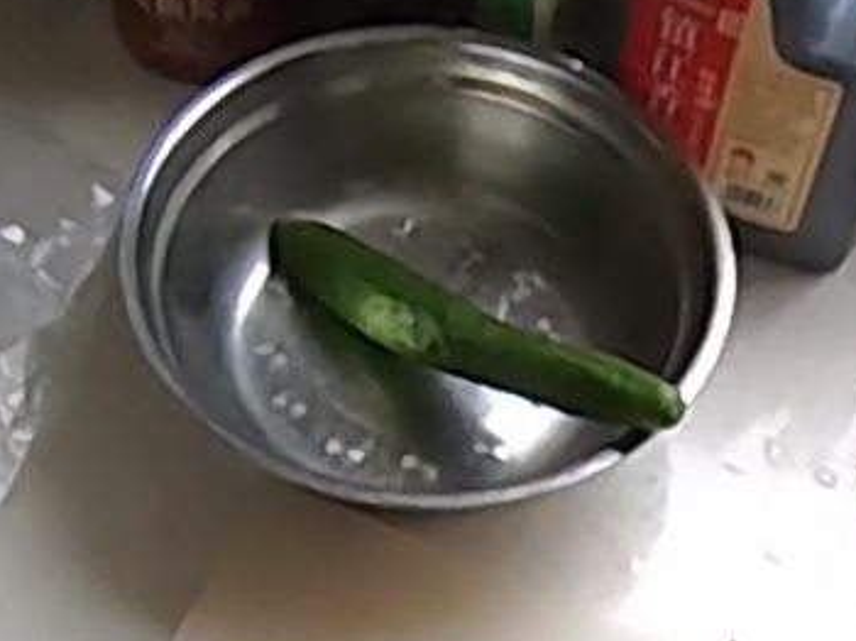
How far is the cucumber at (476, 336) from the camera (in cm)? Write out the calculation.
Edge pixels: (268, 242), (676, 426)
Physical size ≈ 19.2 cm
Size in pixels = √((676 − 268)² + (426 − 242)²) = 448 px
Focal length ≈ 1600 px
Distance from the camera = focal length × physical size ÷ size in pixels = 1600 × 19.2 ÷ 448 = 68.6 cm
